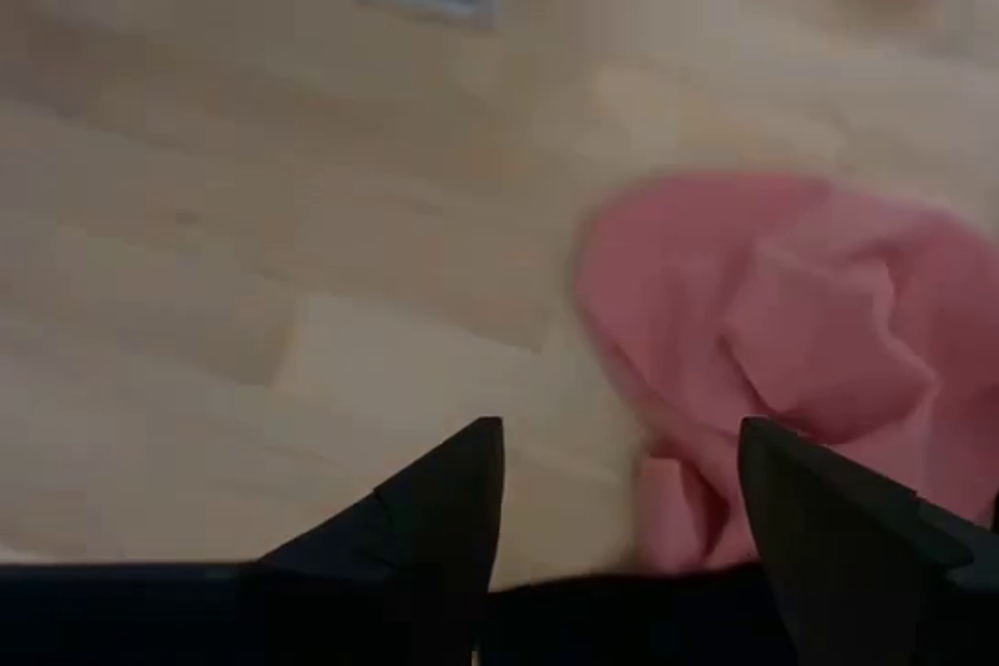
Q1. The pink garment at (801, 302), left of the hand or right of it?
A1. right

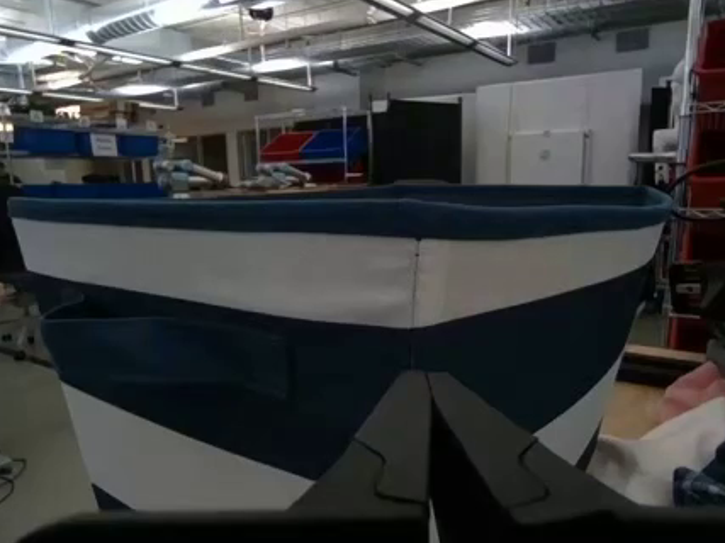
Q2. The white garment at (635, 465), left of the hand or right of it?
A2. right

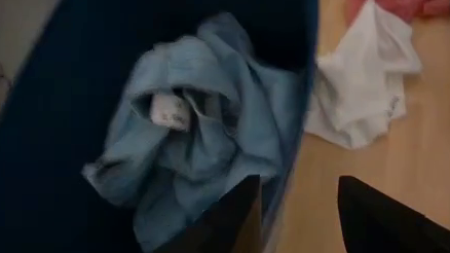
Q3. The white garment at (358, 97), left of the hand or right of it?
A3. right

